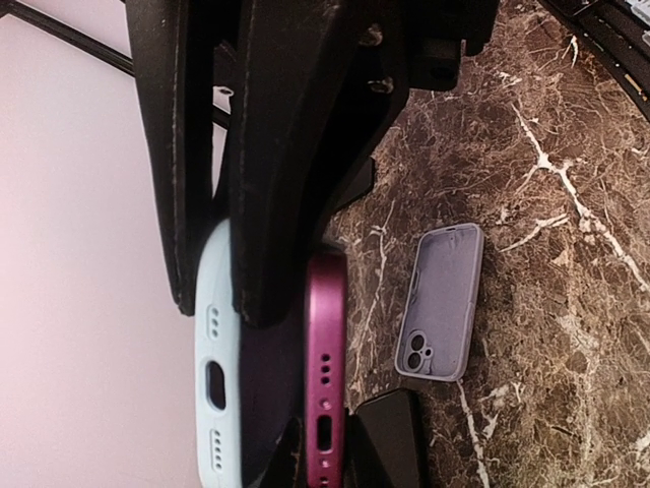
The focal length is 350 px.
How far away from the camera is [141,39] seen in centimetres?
5.3

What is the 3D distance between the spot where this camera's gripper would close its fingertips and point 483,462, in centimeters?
20.5

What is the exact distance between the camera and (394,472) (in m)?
0.256

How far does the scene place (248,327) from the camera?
0.223 feet

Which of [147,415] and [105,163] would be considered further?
[105,163]

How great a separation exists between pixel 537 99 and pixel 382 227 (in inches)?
9.89

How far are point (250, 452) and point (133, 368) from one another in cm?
59.3

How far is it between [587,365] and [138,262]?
69.5cm

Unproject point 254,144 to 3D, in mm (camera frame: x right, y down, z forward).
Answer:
(-10, -16, 54)

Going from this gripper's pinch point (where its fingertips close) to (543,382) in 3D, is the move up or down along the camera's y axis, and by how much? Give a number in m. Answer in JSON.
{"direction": "down", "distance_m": 0.047}

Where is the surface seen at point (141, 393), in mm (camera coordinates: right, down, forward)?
(-313, 266, 530)

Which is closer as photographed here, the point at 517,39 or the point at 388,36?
the point at 388,36

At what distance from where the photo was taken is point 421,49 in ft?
0.265

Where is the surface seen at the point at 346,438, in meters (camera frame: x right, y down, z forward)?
(0.007, 0.046, 0.074)

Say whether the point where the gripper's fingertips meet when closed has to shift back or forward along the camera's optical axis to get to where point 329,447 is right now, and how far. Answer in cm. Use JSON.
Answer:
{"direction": "back", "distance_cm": 3.2}

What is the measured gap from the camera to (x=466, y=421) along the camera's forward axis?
9.47 inches

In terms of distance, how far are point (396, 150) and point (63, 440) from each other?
2.349 feet

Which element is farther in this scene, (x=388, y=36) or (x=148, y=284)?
(x=148, y=284)

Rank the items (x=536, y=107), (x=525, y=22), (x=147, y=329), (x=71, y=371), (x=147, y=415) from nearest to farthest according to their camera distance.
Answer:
(x=536, y=107) → (x=525, y=22) → (x=71, y=371) → (x=147, y=415) → (x=147, y=329)

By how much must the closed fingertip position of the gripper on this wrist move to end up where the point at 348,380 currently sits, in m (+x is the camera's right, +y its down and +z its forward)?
(0.034, 0.099, 0.280)

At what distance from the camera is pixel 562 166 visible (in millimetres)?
259

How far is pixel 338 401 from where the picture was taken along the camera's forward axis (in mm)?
61

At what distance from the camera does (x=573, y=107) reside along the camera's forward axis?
0.864 ft

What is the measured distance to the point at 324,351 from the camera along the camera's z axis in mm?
62

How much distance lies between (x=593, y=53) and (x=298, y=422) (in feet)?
1.415

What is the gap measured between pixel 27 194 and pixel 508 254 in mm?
771

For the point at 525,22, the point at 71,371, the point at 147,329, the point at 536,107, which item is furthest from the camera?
the point at 147,329
